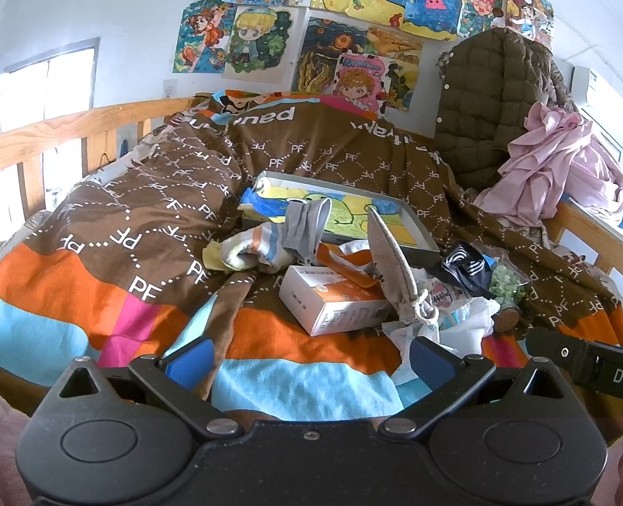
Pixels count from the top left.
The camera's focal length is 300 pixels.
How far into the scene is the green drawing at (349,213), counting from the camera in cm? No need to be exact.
67

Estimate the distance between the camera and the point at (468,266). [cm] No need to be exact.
40

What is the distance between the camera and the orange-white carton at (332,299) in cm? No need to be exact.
32

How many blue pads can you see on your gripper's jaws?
Two blue pads

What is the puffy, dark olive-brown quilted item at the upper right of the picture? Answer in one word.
Jacket

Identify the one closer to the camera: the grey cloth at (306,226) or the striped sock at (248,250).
striped sock

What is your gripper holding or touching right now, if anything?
Your gripper is open and isn't holding anything.

